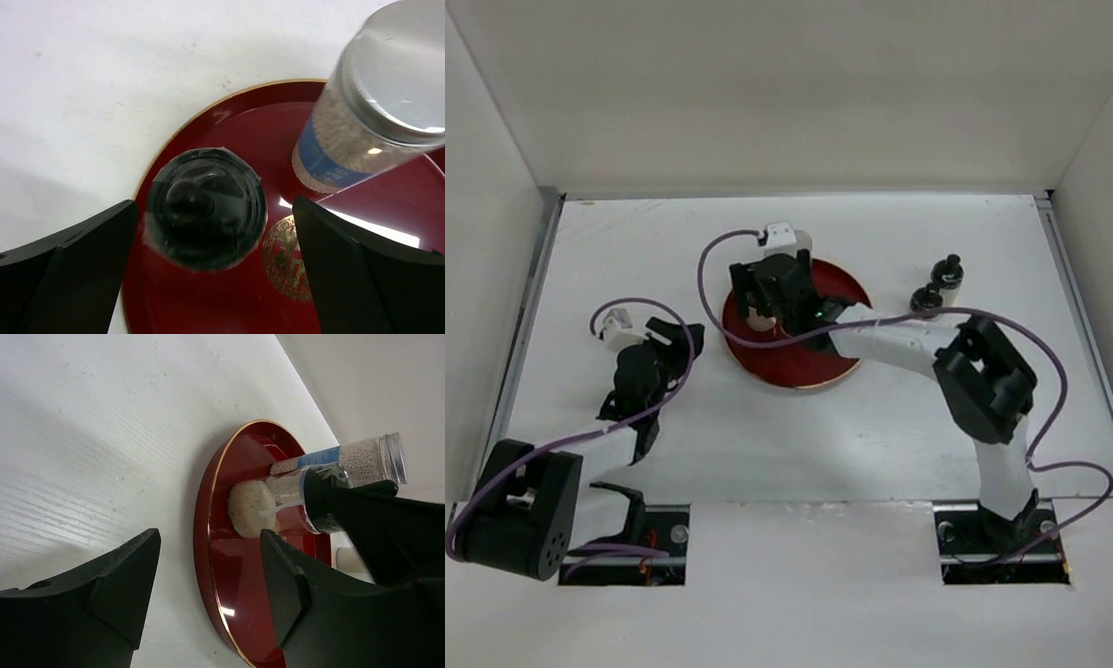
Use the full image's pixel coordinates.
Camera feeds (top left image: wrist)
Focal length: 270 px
How far should I advance the hand so its fingertips are level with the gold emblem at pixel (288, 256)?
0.011 meters
How much do the fingers need to go left or right to get in line with the round red tray at pixel (208, 306)?
0.008 meters left
how far is the gold emblem at pixel (288, 256) off the gripper centerline, left or right?
a: 0.061 meters right b: 0.061 meters left
a
